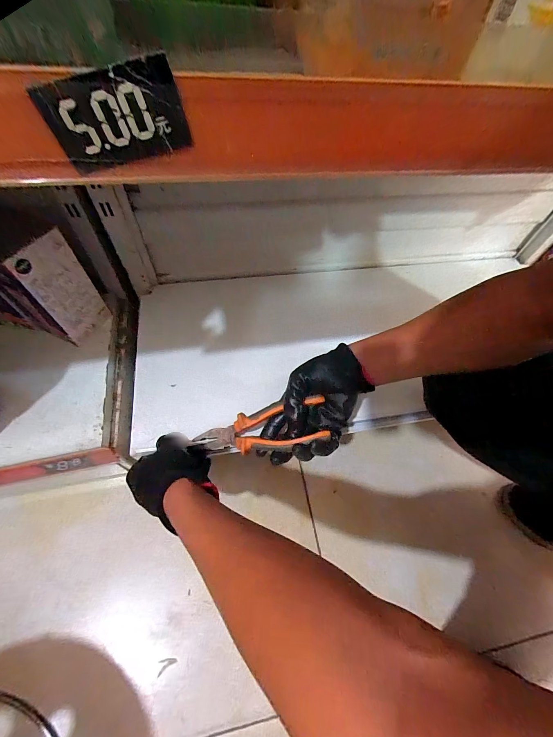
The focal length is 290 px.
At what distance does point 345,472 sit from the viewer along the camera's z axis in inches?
22.30

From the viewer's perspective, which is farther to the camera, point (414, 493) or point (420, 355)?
point (414, 493)

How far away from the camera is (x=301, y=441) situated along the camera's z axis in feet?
1.225

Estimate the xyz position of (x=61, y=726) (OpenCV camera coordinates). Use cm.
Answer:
(-27.7, 46.0, 37.6)

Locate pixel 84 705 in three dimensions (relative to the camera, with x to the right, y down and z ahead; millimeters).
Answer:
(-253, 445, 385)

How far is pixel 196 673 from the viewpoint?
16.01 inches

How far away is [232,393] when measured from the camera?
483 mm

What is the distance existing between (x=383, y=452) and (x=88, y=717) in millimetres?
580

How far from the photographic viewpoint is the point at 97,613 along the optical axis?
432 mm

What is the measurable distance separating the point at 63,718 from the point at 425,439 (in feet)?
2.275

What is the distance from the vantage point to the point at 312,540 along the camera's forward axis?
0.500 meters

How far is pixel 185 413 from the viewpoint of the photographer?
18.11 inches

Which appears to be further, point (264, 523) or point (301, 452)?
point (264, 523)

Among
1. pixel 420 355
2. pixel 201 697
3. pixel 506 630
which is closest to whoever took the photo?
pixel 420 355

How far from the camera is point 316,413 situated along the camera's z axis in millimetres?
391

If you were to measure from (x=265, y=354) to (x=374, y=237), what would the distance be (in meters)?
0.371

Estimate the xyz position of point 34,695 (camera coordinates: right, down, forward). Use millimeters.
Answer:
(-321, 434, 388)

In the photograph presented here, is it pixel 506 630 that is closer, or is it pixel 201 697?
pixel 201 697

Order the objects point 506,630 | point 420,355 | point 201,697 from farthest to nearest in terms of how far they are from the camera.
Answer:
point 506,630, point 201,697, point 420,355

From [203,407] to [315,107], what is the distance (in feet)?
1.314

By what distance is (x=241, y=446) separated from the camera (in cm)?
39.5

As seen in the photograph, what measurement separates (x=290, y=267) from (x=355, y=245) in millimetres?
150

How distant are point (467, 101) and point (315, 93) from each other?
0.085 metres
